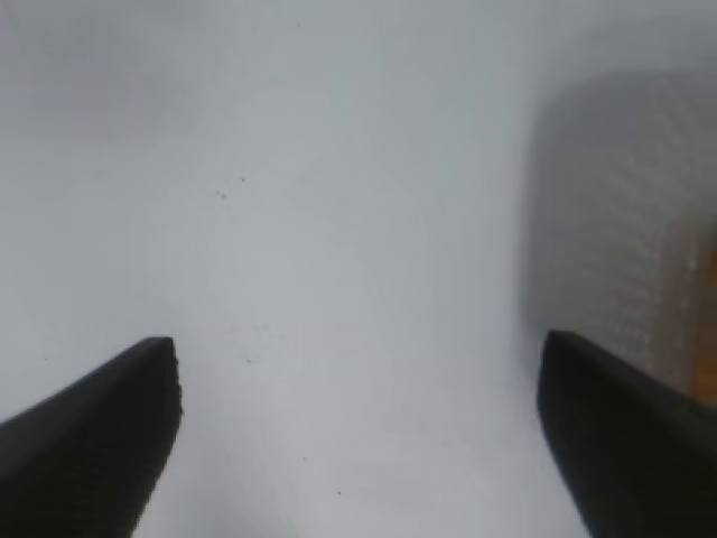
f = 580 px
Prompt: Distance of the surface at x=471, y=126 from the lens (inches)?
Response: approx. 11.7in

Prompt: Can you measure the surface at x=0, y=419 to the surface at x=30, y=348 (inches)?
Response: approx. 1.9in

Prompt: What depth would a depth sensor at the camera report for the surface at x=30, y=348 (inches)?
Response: approx. 13.0in

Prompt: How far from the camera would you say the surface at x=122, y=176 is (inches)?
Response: approx. 12.2in

